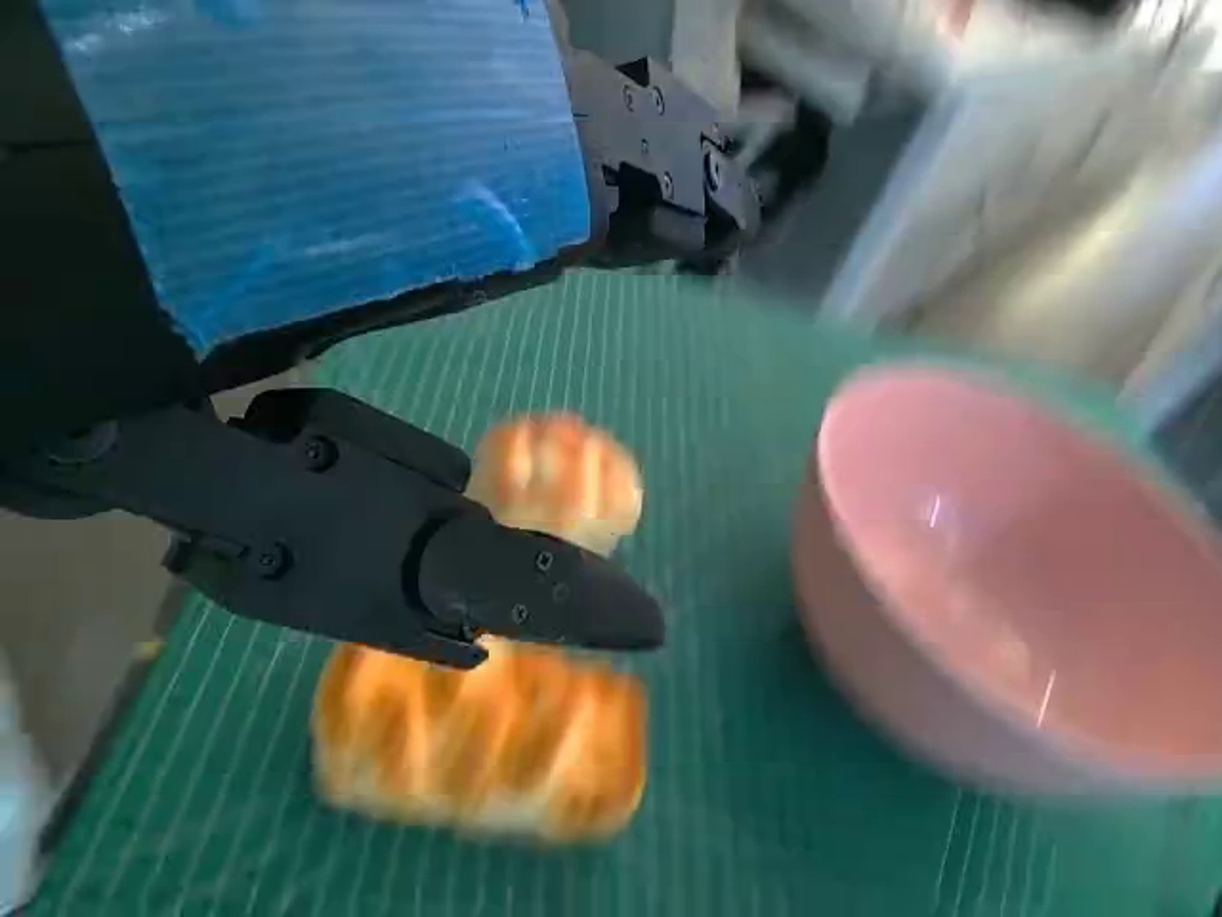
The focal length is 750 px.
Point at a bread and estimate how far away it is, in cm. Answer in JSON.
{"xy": [554, 476], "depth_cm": 30.1}
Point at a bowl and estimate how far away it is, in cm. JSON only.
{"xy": [1012, 591], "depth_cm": 37.5}
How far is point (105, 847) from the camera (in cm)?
21.6
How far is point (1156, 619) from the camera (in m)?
0.326
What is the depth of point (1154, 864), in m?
0.316
